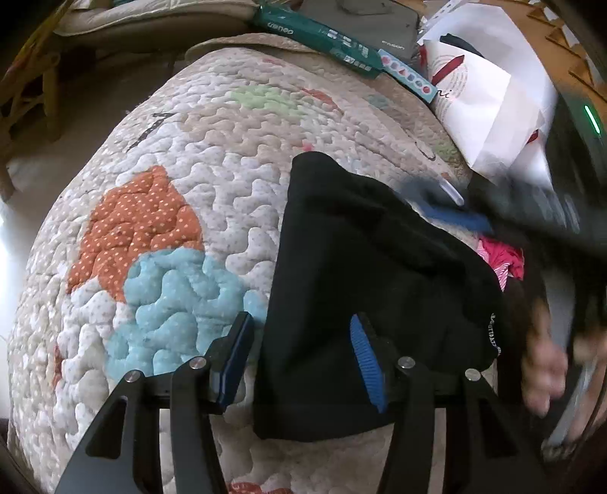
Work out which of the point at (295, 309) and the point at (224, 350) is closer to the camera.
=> point at (224, 350)
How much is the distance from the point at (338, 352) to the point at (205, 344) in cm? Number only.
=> 6.9
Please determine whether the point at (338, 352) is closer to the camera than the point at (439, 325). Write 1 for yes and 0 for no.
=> 1
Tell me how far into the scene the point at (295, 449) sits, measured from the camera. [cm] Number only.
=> 9.5
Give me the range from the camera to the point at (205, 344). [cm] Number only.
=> 10.4
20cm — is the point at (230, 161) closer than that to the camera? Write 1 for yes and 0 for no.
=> 1
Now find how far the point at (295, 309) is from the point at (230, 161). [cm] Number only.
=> 12.1
